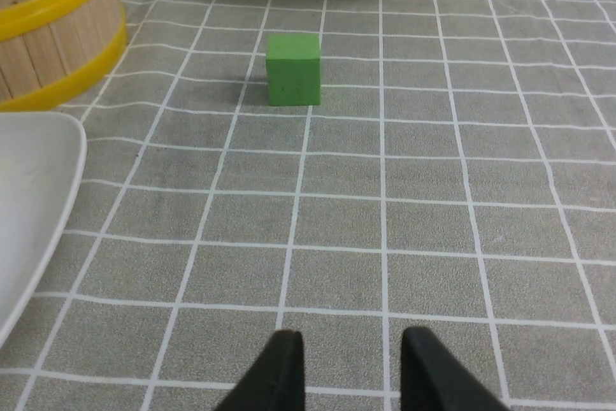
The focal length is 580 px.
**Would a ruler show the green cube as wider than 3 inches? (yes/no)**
no

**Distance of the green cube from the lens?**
around 14.5 inches

